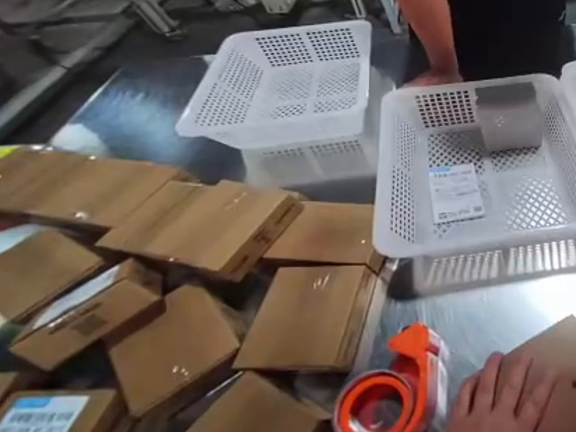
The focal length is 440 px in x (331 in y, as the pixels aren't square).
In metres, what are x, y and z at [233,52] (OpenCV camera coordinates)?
(-0.130, -0.464, 1.069)

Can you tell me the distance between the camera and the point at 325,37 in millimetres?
1021

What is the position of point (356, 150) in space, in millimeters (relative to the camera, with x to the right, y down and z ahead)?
(113, -159, 928)

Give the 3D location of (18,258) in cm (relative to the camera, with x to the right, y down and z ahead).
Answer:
(-32.4, 5.7, 89.2)

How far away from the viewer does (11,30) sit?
3.31 m

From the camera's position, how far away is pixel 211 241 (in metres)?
0.72

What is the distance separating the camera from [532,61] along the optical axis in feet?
3.36

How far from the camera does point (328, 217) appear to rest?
69.1 cm

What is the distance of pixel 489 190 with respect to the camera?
68.9cm

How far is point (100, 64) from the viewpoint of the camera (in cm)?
303.5

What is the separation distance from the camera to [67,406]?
0.71 meters

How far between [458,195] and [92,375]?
0.56 metres

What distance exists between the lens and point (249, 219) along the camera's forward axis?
0.71 metres
